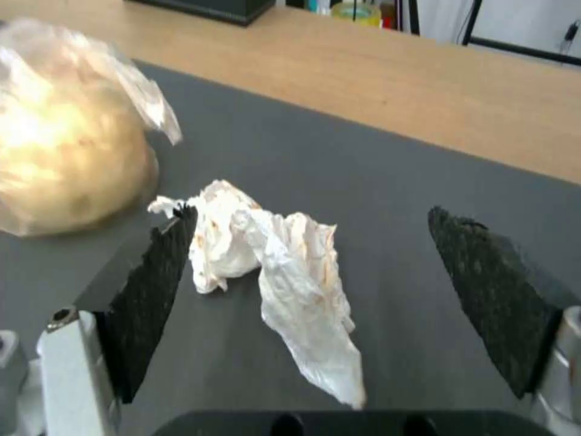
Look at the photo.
Would the mat at (x=393, y=200) be more than 100 mm from the camera in this shot? -> Yes.
Determine the distance from the tissue at (x=272, y=267) to the spot at (x=554, y=309). A rough figure will do. -> About 87 mm.
is the tissue at (x=272, y=267) closer than 300 mm to the camera -> Yes.
What's the straight distance from the mat at (x=393, y=200) over to the spot at (x=348, y=109)? A rough figure will do. -> About 106 mm.
Depth of the spot at (x=210, y=374) from the viewer? A rough figure will do. -> About 131 mm.
